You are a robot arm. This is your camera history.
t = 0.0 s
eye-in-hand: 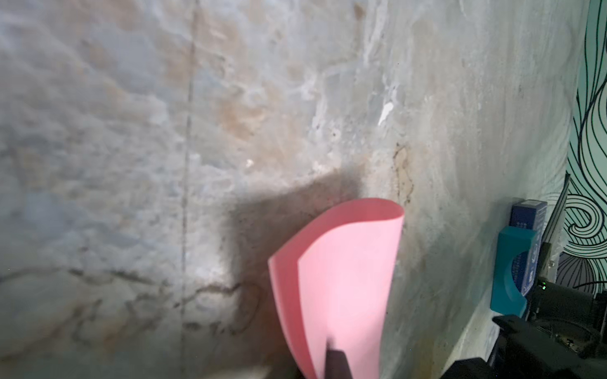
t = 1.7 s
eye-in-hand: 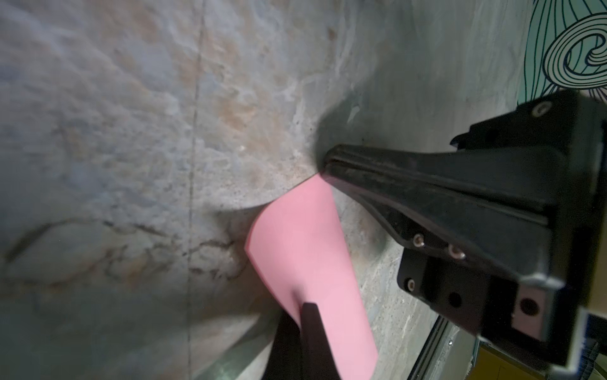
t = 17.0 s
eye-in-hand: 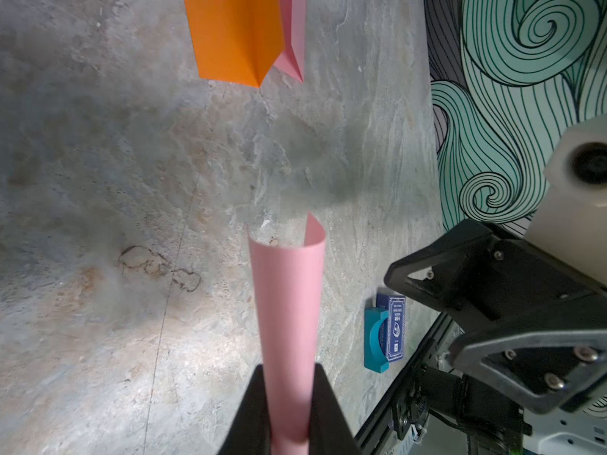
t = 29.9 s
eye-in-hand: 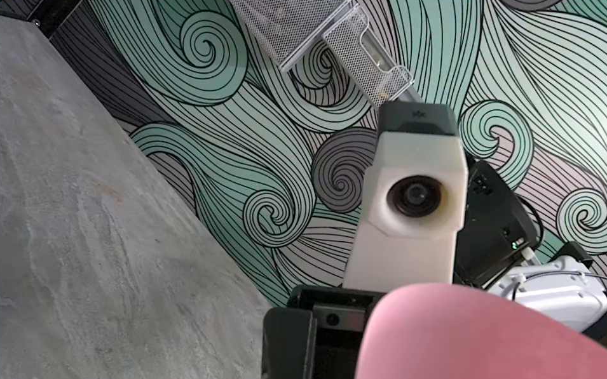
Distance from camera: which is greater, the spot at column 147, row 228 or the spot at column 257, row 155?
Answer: spot at column 257, row 155
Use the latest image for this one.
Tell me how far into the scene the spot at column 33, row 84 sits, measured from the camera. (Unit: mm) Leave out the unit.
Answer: 661
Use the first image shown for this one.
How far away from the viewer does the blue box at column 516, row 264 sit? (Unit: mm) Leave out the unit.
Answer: 239
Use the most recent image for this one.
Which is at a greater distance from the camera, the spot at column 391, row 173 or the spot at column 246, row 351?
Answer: spot at column 246, row 351
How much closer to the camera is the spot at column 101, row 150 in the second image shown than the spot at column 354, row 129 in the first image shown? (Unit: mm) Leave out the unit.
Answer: 48
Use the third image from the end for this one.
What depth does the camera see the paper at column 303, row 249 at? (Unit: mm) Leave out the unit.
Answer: 96
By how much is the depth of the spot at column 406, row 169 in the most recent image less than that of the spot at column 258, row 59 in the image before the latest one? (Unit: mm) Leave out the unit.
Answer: 66
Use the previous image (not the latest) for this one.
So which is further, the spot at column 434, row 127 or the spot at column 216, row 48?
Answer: spot at column 434, row 127
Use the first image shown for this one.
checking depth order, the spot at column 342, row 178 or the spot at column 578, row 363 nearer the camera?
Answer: spot at column 342, row 178
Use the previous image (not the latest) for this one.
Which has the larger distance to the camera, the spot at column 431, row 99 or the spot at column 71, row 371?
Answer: spot at column 431, row 99
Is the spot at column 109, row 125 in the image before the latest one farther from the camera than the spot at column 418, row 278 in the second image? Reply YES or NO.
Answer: YES
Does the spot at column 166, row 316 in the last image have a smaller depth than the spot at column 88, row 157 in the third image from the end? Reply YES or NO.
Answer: NO
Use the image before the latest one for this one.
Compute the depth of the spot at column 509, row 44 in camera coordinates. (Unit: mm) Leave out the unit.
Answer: 552
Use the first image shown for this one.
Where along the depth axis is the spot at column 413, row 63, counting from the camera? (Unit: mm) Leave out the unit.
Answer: 118
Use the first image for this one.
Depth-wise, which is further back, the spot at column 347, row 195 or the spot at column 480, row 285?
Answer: spot at column 480, row 285
